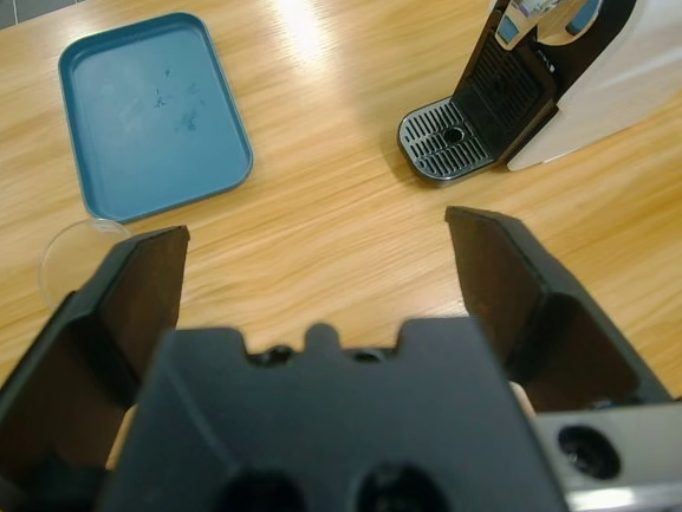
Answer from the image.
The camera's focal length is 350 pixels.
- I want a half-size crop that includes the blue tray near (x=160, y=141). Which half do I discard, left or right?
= right
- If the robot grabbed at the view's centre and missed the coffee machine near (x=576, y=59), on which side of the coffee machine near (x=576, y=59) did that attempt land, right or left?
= left
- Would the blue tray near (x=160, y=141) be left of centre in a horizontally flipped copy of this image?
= no
